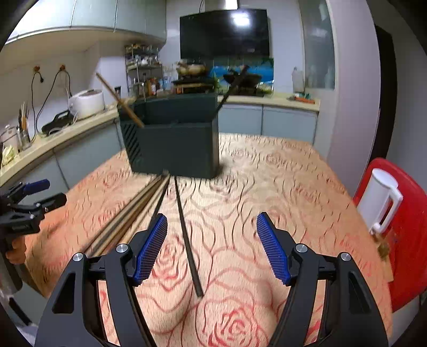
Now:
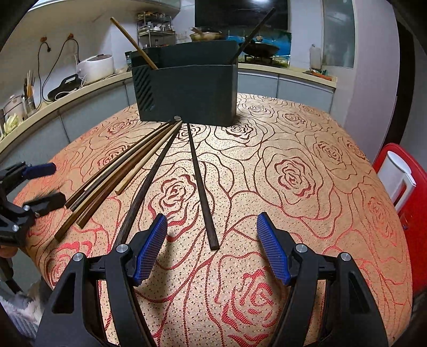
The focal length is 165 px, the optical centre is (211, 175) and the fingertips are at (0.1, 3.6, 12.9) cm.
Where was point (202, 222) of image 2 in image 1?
[190, 277]
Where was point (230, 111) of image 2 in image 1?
[212, 166]
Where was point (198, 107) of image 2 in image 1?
[183, 163]
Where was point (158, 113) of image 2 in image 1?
[148, 167]
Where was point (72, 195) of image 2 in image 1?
[81, 250]
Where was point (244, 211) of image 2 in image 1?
[223, 265]
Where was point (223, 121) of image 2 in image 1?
[207, 174]
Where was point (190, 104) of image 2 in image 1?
[176, 160]
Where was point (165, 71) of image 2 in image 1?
[151, 131]
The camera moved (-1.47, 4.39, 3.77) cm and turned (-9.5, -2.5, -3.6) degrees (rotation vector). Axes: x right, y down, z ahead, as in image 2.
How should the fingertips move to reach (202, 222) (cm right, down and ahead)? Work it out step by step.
Same point in image 1: (190, 277)
Lens distortion: too large to triangulate
Depth by eye ≈ 13.9 cm
Right of the camera ≈ -0.9 cm
Down from the camera ≈ 4.1 cm
Offset = (right, down, depth) − fingertips = (-0.9, 4.1, 13.9) − (0.1, 3.6, 12.9) = (-1.0, 0.5, 1.0) cm
Between the fingers? maybe
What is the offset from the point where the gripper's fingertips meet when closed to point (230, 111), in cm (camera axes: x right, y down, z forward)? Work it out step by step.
Same point in image 1: (212, 166)
Lens distortion: too large to triangulate
Depth by eye ≈ 27.3 cm
Right of the camera ≈ 3.2 cm
Down from the camera ≈ -11.2 cm
Offset = (right, down, depth) − fingertips = (3.2, -11.2, 27.3) − (0.1, 3.6, 12.9) = (3.1, -14.8, 14.4) cm
Between the fingers? no
